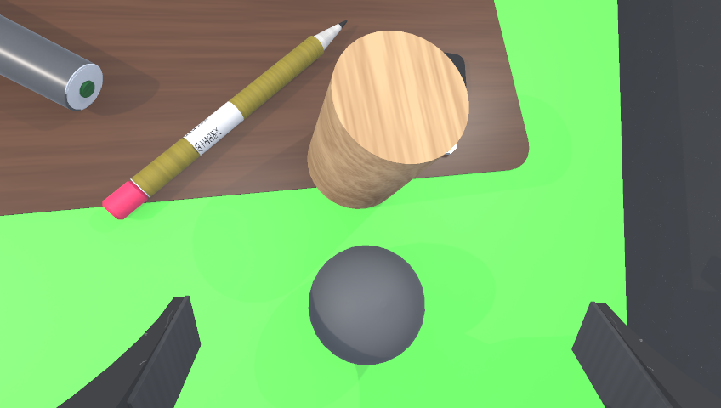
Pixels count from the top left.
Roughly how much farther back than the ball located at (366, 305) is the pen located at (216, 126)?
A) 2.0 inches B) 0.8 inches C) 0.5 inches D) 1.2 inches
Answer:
D
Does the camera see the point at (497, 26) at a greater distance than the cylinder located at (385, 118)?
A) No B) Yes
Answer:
B
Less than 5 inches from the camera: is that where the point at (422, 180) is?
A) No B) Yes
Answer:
A
